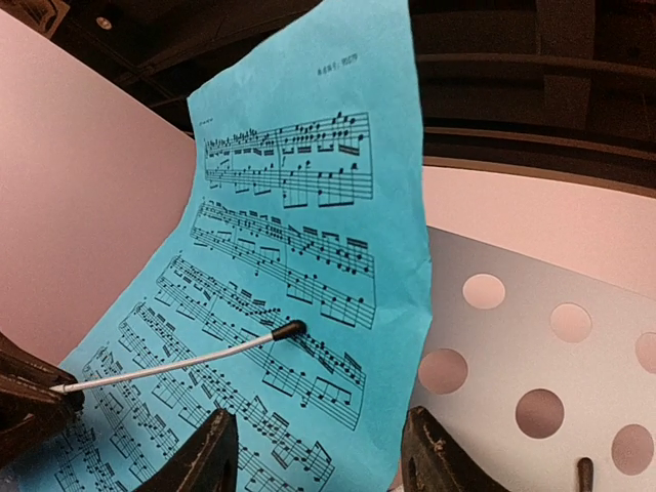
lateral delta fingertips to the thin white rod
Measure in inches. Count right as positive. -4.1
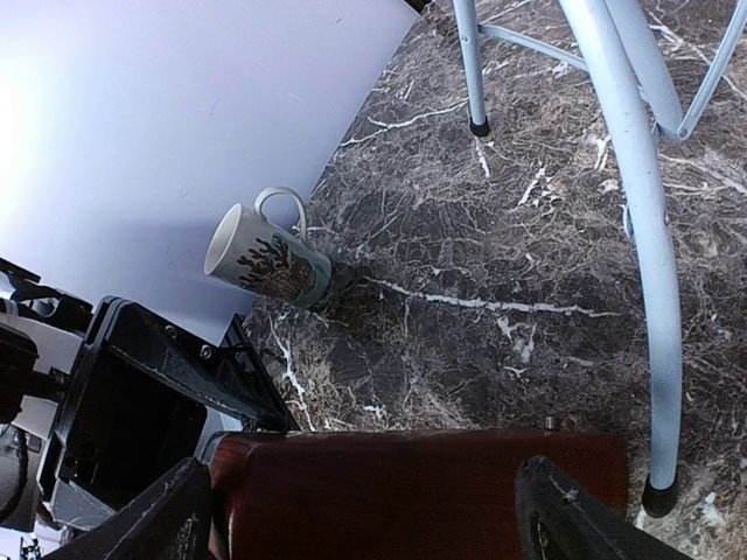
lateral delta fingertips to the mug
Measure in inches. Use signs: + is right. -4.7
